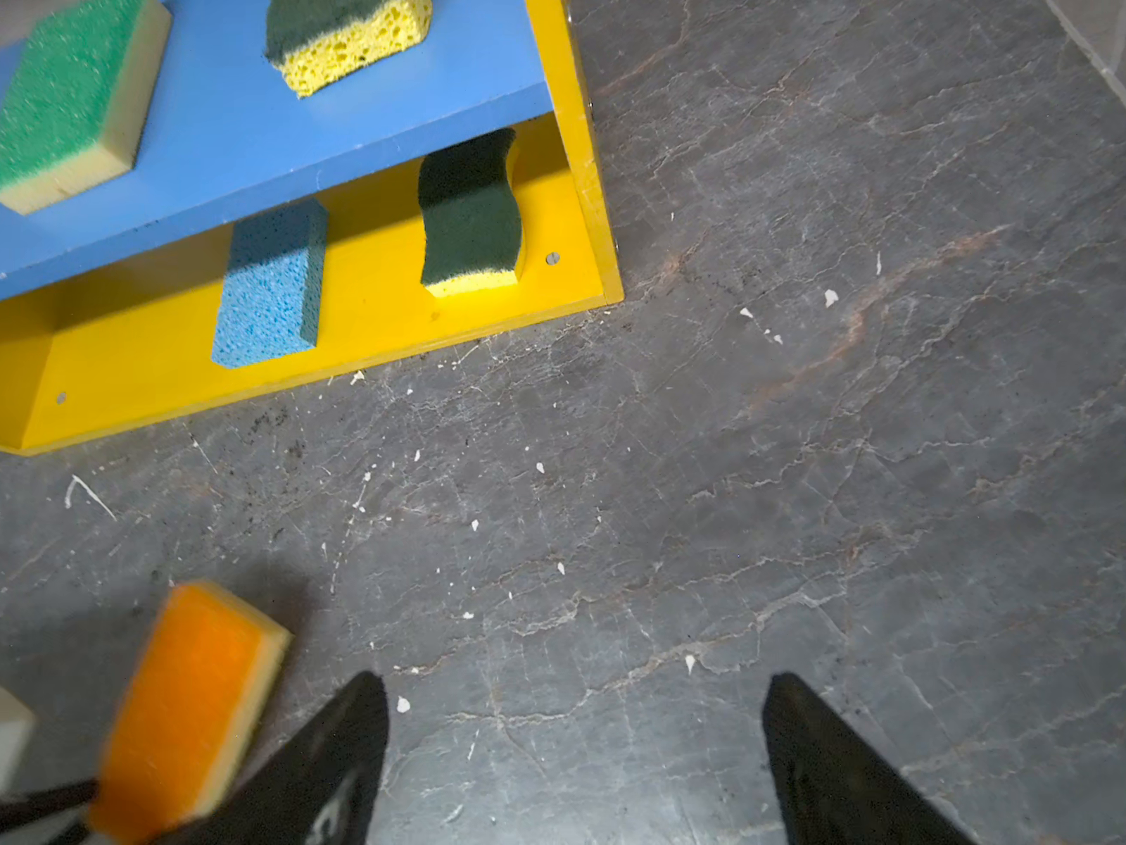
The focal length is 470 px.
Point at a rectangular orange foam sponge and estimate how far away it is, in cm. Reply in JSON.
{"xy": [200, 684], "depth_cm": 24.2}
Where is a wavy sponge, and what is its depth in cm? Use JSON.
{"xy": [326, 36], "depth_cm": 19.6}
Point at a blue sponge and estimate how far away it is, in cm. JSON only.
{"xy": [270, 291], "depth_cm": 35.0}
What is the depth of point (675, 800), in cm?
21.8
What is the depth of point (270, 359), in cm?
34.9
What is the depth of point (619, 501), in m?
0.269
